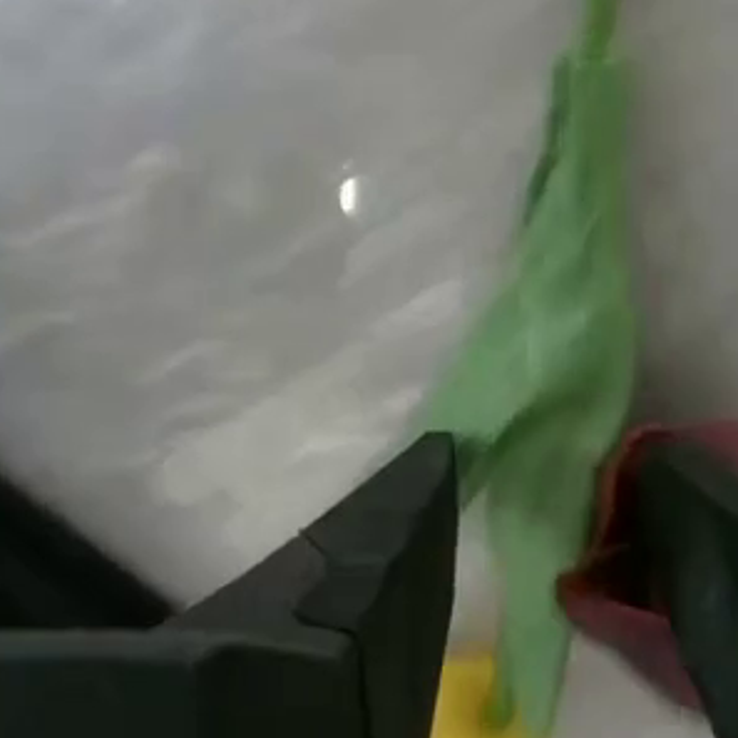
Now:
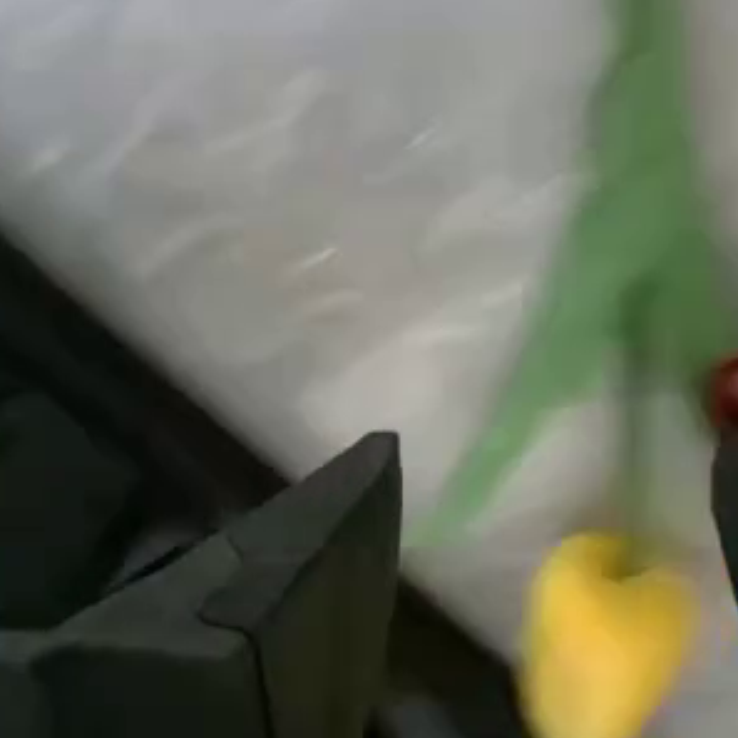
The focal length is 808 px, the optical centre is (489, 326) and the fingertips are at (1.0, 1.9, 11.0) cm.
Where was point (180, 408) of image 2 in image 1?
[19, 521]
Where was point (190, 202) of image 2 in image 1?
[21, 288]
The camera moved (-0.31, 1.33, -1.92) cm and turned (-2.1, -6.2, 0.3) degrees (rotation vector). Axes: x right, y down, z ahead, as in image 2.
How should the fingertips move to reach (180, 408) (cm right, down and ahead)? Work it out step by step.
In image 1: (19, 521)
Lens distortion: small
Without the rotation = (19, 521) rotated by (2.1, 6.2, -0.3) degrees = (133, 482)
Parallax in y = 482 - 408 = 74 px
Pixels from centre = 482 - 326 = 156 px
Depth = (focal length * move down - pixels from centre * move ahead) / parallax = (808 * 1.33 - 156 * (-1.92)) / 74 = (1074.64 - (-299.52)) / 74 = 1374.16 / 74 = 18.6 cm
Right of the camera = (x - centre x) * depth / focal length = (180 - 489) * 18.6 / 808 = -7.1 cm
Down from the camera = (y - centre y) * depth / focal length = (408 - 326) * 18.6 / 808 = 1.9 cm
Offset = (right, down, depth) - fingertips = (-7.1, 1.9, 18.6) - (1.0, 1.9, 11.0) = (-8.1, 0.0, 7.6) cm
Between the fingers? no
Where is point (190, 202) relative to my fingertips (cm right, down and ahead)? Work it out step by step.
In image 1: (21, 288)
Lens distortion: small
Without the rotation = (21, 288) rotated by (2.1, 6.2, -0.3) degrees = (130, 263)
Parallax in y = 263 - 202 = 61 px
Pixels from centre = 263 - 326 = -63 px
Depth = (focal length * move down - pixels from centre * move ahead) / parallax = (808 * 1.33 - (-63) * (-1.92)) / 61 = (1074.64 - 120.96) / 61 = 953.68 / 61 = 15.6 cm
Right of the camera = (x - centre x) * depth / focal length = (190 - 489) * 15.6 / 808 = -5.8 cm
Down from the camera = (y - centre y) * depth / focal length = (202 - 326) * 15.6 / 808 = -2.4 cm
Offset = (right, down, depth) - fingertips = (-5.8, -2.4, 15.6) - (1.0, 1.9, 11.0) = (-6.8, -4.3, 4.6) cm
Between the fingers? no
